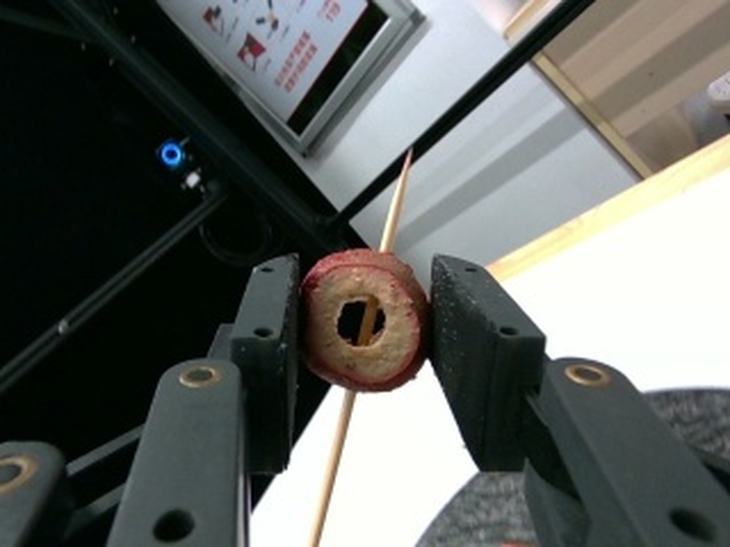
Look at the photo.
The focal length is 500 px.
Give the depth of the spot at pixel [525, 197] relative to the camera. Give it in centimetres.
153.5
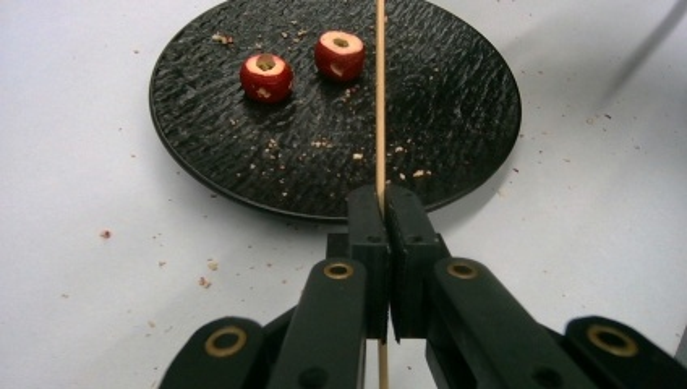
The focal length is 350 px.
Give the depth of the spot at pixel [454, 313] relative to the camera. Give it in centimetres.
6.1
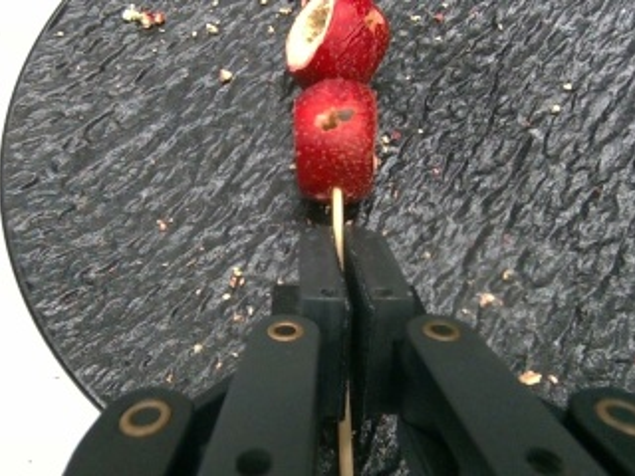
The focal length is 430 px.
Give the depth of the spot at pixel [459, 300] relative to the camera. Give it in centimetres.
11.6
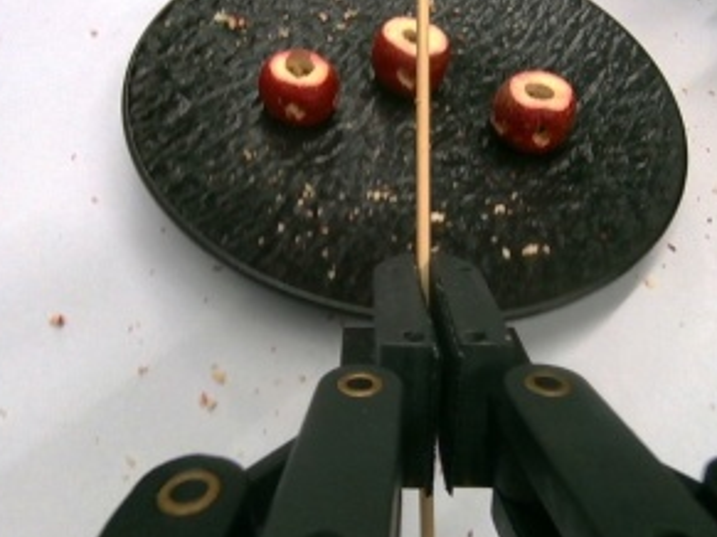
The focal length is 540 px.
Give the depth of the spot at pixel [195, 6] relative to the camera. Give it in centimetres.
22.1
